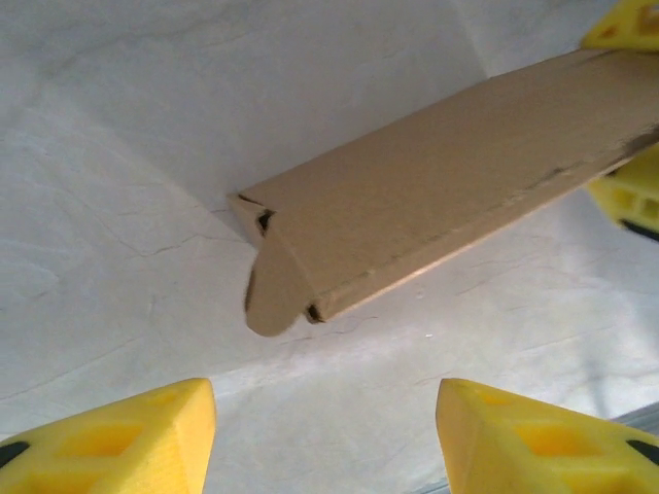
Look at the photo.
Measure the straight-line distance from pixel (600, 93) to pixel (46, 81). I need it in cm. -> 26.2
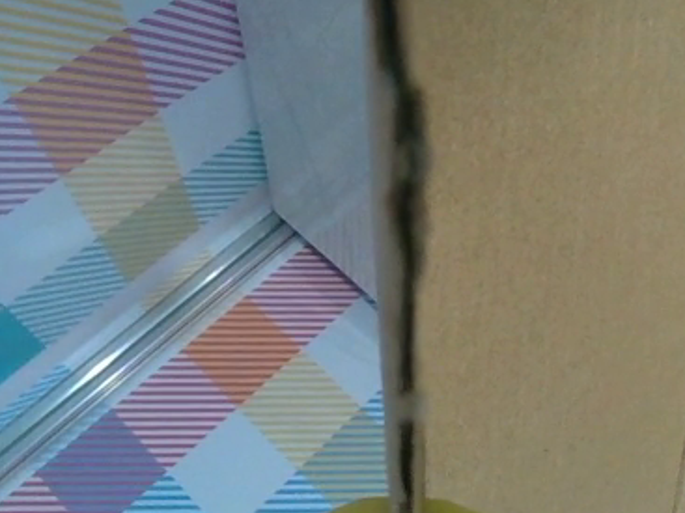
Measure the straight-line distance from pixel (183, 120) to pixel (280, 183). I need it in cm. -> 13.7
